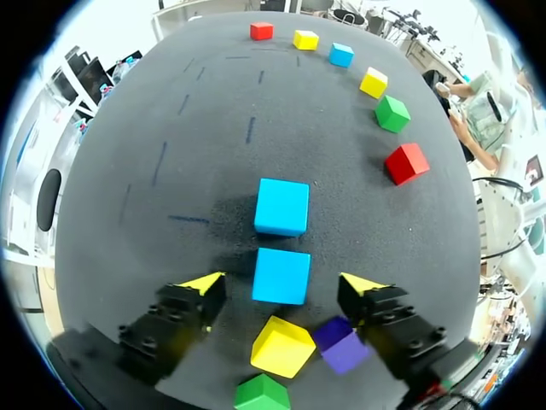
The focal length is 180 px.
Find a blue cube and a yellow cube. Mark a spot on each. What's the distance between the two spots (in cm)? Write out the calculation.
Blue cube: at (281, 273), depth ~ 9.5 cm
Yellow cube: at (374, 83), depth ~ 16.7 cm
Gap in the image plane ~ 23.2 cm
Depth gap = 16.7 - 9.5 = 7.2 cm
Straight-line distance = sqrt(gap in the image plane**2 + depth gap**2) = sqrt(23.2**2 + 7.2**2) = 24.3 cm
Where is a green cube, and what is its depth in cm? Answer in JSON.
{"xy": [391, 111], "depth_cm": 14.6}
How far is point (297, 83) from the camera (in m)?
0.177
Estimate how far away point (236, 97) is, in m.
0.162
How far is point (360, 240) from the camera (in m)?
0.135
